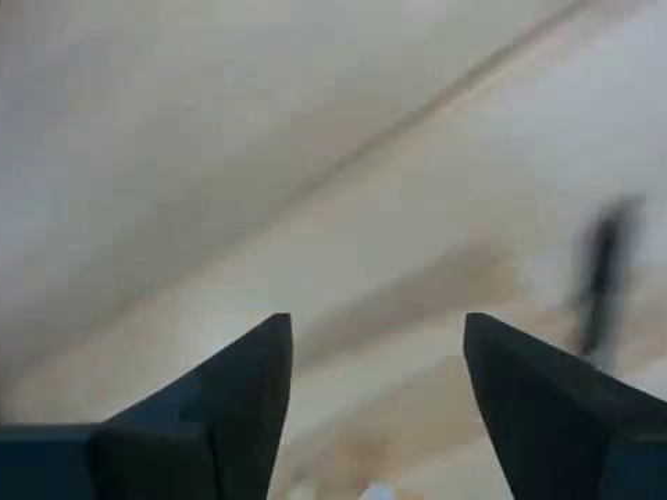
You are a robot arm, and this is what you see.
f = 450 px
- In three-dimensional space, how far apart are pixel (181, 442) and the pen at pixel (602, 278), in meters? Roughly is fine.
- ~0.19 meters
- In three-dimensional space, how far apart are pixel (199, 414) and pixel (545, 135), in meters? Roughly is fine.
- ~0.17 meters
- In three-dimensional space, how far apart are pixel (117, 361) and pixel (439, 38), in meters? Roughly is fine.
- ~0.22 meters
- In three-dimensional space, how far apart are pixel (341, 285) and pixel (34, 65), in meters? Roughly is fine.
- ~0.17 meters
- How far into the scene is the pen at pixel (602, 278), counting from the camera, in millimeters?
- ~187 millimeters
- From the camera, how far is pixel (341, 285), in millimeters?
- ~206 millimeters
